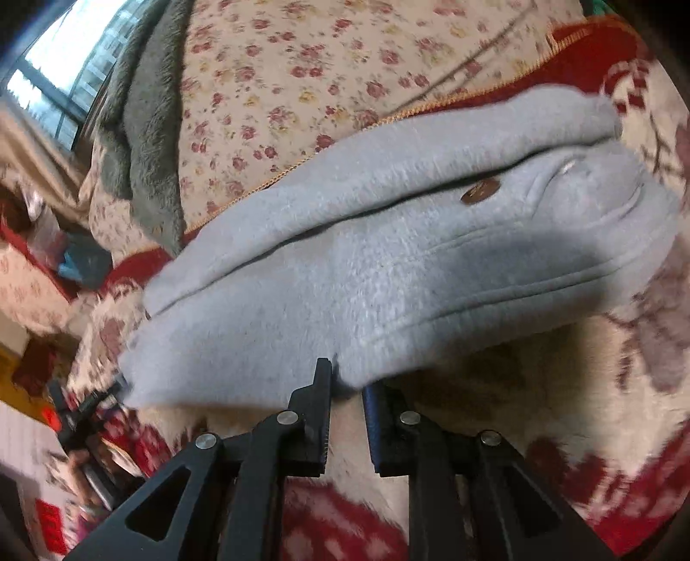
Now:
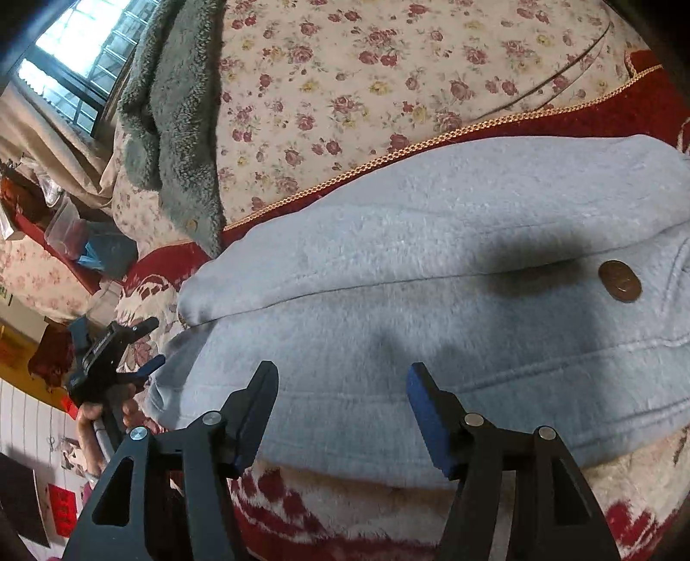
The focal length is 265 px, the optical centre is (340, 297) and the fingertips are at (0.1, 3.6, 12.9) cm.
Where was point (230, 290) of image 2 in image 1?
[181, 278]
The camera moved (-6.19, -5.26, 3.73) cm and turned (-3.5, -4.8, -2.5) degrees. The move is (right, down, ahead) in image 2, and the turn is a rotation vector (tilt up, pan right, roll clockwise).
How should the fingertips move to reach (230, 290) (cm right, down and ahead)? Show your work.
In image 1: (181, 278)
Lens distortion: too large to triangulate
Depth by eye ~ 32.9 cm
Right of the camera ~ -14.7 cm
Down from the camera ~ -0.9 cm
Offset = (right, down, depth) - fingertips = (-14.7, -0.9, 32.9) - (0.1, 3.6, 12.9) = (-14.8, -4.5, 20.0) cm
Would closing now pinch that exact spot? no
